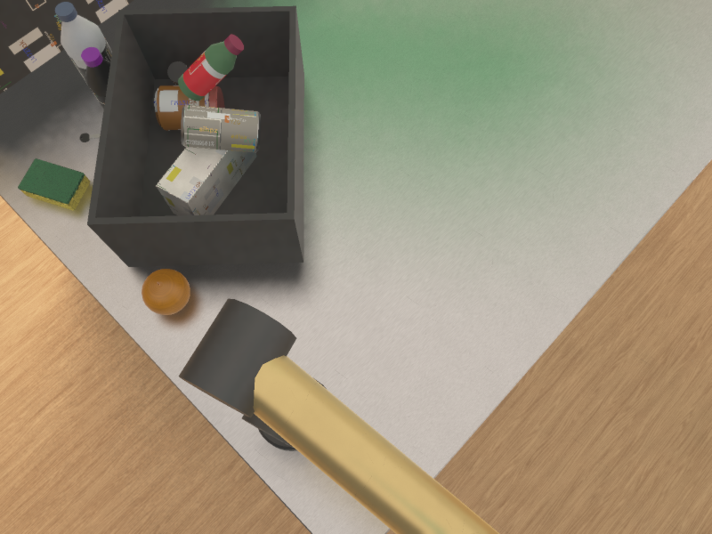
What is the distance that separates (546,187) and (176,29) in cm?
71.0

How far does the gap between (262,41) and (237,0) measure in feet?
0.76

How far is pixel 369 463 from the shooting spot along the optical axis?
22.33 inches

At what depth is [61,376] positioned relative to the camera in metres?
1.75

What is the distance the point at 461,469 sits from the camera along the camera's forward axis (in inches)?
65.17

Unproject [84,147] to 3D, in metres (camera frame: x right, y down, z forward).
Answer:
(-0.503, -0.222, 1.114)

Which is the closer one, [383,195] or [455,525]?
[455,525]

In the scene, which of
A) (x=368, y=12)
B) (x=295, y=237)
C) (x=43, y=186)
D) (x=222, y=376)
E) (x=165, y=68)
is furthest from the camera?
(x=368, y=12)

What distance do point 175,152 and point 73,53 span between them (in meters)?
0.23

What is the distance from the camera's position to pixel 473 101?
3.775ft

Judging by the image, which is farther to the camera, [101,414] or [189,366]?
[101,414]

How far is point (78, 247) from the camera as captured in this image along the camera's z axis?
1.04 metres

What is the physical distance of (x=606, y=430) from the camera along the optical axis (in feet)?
5.55

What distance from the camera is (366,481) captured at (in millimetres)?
565

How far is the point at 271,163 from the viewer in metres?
1.10

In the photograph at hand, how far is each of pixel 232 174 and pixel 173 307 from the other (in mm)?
256

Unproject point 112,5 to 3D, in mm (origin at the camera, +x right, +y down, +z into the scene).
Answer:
(-566, -607, 1395)
